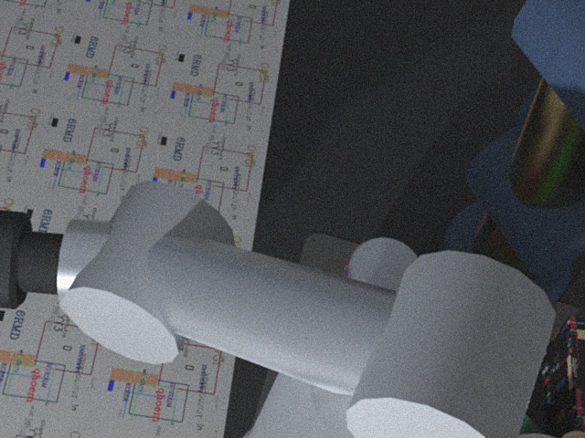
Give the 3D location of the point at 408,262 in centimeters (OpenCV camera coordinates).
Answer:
(10.7, 4.0, 107.5)

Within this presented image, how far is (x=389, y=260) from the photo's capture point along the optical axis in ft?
3.521

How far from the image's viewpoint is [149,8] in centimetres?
227.2

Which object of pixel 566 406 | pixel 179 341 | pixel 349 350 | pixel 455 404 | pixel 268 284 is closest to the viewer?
pixel 455 404

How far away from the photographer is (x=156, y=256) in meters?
0.935

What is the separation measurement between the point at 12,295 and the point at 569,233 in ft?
1.597

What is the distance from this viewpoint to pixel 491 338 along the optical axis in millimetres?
721

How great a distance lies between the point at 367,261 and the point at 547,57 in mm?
279

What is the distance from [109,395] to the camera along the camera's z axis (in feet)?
6.033

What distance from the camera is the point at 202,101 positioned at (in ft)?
7.118

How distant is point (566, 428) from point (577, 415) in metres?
0.029

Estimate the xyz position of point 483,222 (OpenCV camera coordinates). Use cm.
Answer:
(18.8, 0.3, 114.4)

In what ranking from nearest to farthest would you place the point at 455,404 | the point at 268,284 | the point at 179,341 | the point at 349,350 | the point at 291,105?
the point at 455,404 < the point at 349,350 < the point at 268,284 < the point at 179,341 < the point at 291,105

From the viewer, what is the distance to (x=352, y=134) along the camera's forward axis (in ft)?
4.173

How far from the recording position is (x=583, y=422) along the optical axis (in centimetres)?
102.9

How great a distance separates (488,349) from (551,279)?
0.469 m

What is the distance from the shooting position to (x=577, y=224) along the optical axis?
3.368 ft

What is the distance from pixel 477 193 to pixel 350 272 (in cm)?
14.5

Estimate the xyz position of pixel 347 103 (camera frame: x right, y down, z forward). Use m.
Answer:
(0.061, -0.128, 1.294)

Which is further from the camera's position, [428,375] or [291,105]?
[291,105]

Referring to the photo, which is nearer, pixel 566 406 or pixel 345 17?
pixel 566 406

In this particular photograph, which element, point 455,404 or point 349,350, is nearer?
point 455,404

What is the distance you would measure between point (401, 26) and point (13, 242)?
58.5 centimetres
